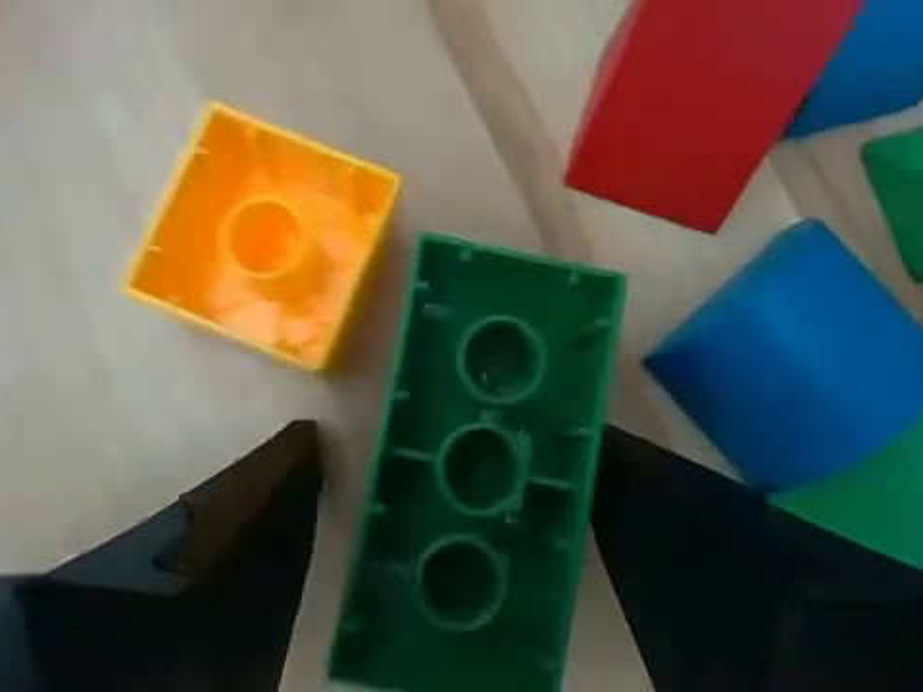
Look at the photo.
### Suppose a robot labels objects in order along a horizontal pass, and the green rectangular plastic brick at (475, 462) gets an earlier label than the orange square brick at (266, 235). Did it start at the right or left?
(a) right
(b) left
a

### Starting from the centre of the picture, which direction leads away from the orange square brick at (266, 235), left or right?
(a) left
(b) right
b

